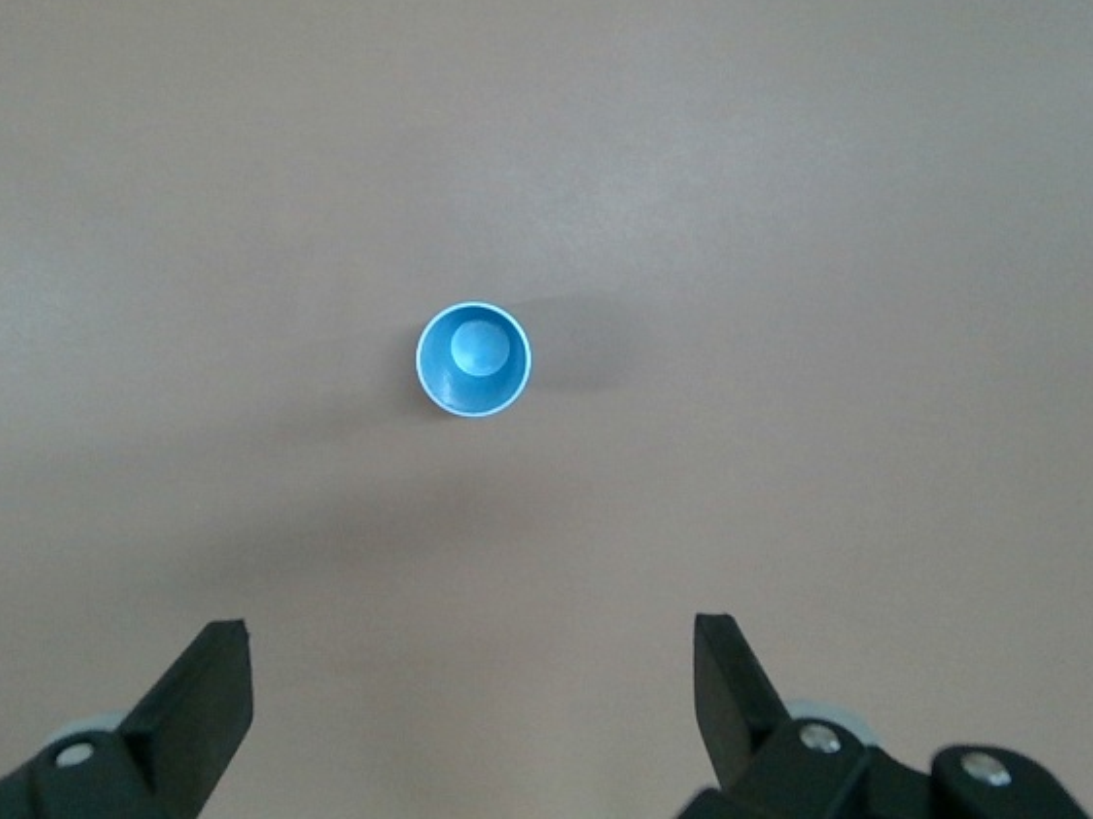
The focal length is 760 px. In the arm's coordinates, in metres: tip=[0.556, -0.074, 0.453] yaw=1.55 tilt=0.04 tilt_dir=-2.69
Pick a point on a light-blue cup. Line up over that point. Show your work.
Light-blue cup: pixel (471, 360)
Going straight down, the gripper lands at: (512, 390)
Gap right in the image ≈ -0.033 m
Gap up in the image ≈ 0.019 m
Image right, in the arm's axes = (cos(yaw), sin(yaw)) = (cos(1.55), sin(1.55)) = (0.021, 1.000)
Image up, in the arm's axes = (-sin(yaw), cos(yaw)) = (-1.000, 0.021)
Move = gap right × image right + gap up × image up = -0.033 × (0.021, 1.000) + 0.019 × (-1.000, 0.021) = (-0.020, -0.033) m
Goal = tip + move = (0.556, -0.074) + (-0.020, -0.033) = (0.536, -0.107) m
Length of the move = √((-0.020)² + (-0.033)²) = 0.039 m
Lined up already (within 0.02 m)? 0.039 ≥ 0.02, so no
